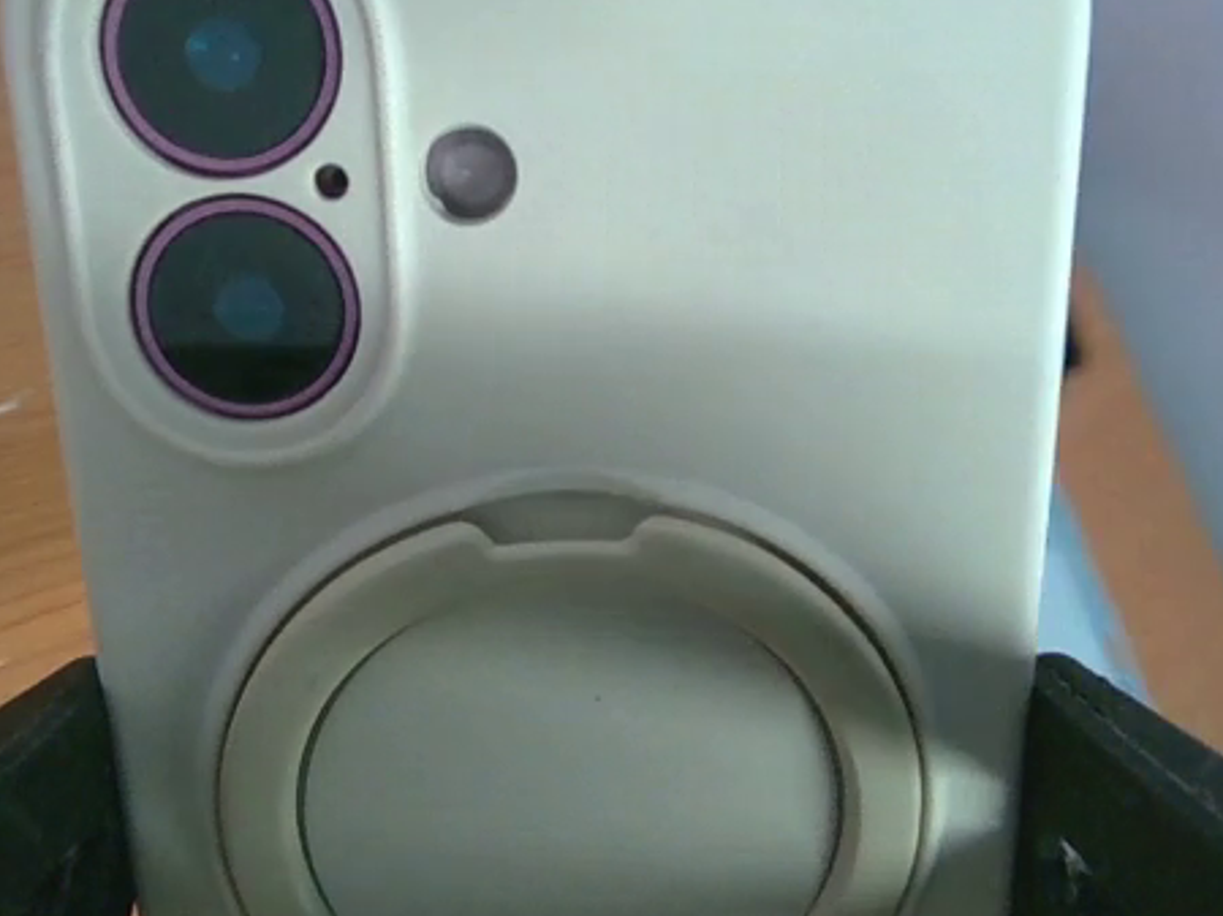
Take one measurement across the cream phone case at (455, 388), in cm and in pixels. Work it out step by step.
True size ≈ 6.9 cm
Endpoints: (58, 388), (1058, 388)
Size in pixels = 1058 - 58 = 1000 px
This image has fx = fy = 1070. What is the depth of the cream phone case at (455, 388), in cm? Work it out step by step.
Depth = focal length * true size / size in pixels = 1070 * 6.9 / 1000 = 7.4 cm
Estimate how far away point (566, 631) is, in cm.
7.5
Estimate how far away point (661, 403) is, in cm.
7.1
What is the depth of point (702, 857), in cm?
7.8
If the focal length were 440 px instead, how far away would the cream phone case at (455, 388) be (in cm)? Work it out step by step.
Depth = focal length * true size / size in pixels = 440 * 6.9 / 1000 = 3.0 cm
